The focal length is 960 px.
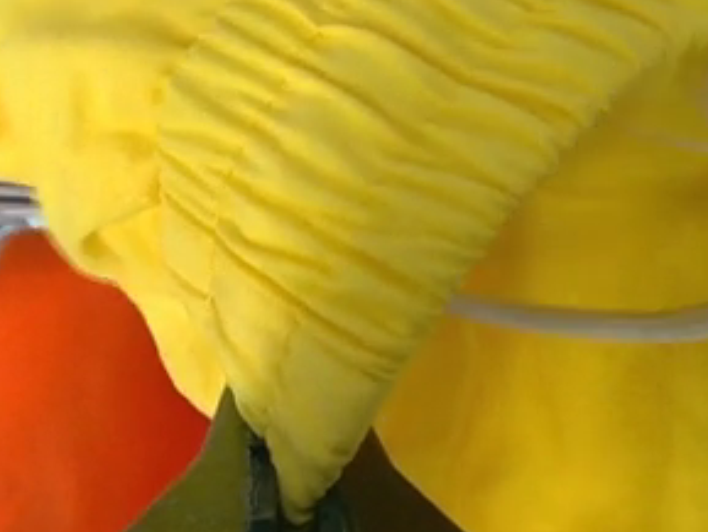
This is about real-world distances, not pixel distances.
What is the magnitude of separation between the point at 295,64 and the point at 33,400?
15.9 cm

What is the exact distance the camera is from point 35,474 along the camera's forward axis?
23.3cm

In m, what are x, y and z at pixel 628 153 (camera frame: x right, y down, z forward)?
(0.050, -0.021, 0.178)

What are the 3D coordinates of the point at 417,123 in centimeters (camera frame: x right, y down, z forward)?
(0.7, -1.7, 11.2)

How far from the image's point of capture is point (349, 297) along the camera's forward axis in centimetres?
10.7

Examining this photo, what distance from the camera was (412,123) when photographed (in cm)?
11.2

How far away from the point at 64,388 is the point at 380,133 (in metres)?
0.15

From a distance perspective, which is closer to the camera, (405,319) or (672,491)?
(405,319)

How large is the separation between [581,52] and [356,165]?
0.100 feet

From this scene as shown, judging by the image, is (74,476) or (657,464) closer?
(657,464)

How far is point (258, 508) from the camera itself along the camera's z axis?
9.4 centimetres

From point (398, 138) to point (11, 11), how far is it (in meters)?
0.07

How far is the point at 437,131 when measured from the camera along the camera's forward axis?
0.11 m

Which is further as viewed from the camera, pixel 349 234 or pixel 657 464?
pixel 657 464

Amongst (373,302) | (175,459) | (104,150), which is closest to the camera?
(373,302)

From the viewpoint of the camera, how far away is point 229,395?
0.401ft

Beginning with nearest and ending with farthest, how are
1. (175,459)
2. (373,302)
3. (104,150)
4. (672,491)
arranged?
(373,302) → (104,150) → (672,491) → (175,459)

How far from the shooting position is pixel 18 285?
245 millimetres

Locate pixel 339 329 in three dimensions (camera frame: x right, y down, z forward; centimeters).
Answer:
(-0.2, 0.7, 10.6)

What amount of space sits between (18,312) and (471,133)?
0.551 feet

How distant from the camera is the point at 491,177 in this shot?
0.11m

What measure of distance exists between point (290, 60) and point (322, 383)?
4.0 centimetres

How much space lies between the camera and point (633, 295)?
18.4 centimetres
